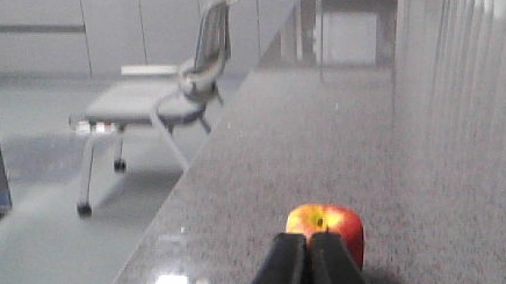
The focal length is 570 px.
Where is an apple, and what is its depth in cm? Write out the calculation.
Position in the image: (308, 219)
Opposite edges: (294, 208), (364, 243)
Size in the image = √((364 − 294)² + (243 − 208)²) = 78 px
Real size ≈ 6.1 cm
Distance from the camera = focal length × real size / size in the image = 570 × 6.1 / 78 = 44.6 cm
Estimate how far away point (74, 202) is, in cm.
250.5
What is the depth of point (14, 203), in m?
2.50
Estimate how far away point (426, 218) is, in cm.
57.5
